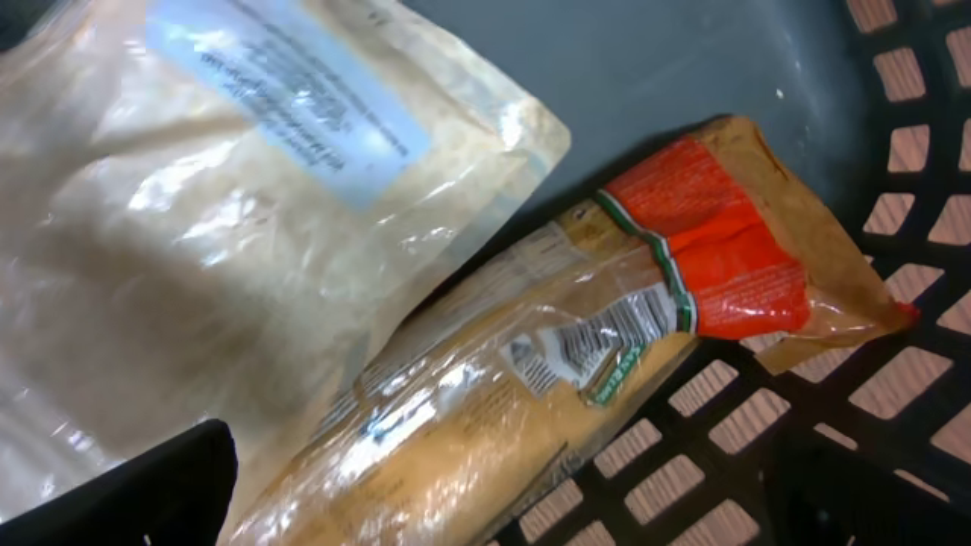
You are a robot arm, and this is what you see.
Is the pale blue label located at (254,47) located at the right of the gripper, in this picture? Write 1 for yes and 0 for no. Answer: 0
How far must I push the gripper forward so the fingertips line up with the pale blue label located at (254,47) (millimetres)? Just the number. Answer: 76
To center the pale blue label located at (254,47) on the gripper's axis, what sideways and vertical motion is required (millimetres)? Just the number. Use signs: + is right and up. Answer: -63, 69
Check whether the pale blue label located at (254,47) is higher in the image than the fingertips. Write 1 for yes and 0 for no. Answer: 1
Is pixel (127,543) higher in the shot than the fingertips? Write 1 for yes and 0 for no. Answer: 0
